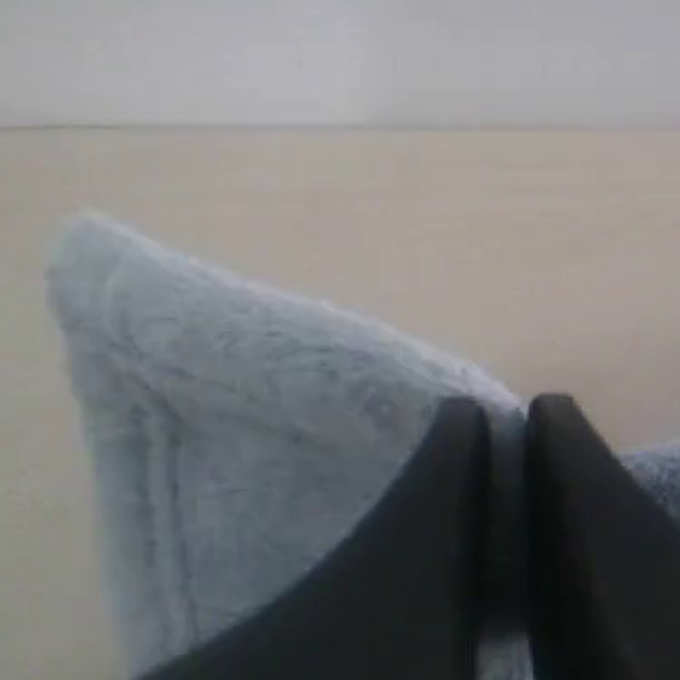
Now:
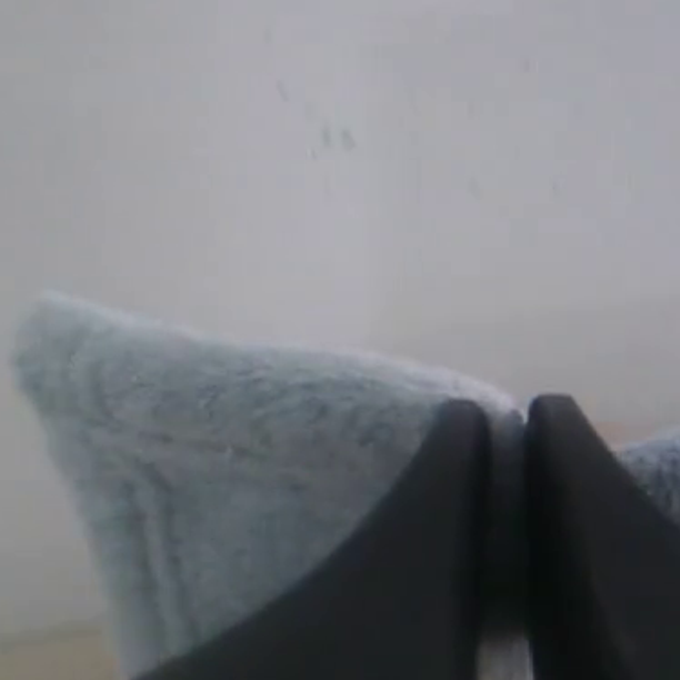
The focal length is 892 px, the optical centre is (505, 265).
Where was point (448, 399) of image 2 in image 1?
moved
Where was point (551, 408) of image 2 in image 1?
on the gripper
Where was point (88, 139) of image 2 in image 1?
out of view
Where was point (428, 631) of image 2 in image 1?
on the gripper
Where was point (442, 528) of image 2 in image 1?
on the gripper
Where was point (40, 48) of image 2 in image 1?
out of view
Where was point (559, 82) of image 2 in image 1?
out of view
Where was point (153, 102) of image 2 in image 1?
out of view
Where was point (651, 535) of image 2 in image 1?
on the gripper
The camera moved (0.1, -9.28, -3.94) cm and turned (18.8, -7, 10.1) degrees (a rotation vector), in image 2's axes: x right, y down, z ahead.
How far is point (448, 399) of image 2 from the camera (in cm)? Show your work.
In image 1: it moved, so can't triangulate
Estimated depth ≈ 11.7 cm
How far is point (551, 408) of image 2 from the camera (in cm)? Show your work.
In image 1: it moves with the camera, so can't triangulate
Estimated depth ≈ 11.1 cm
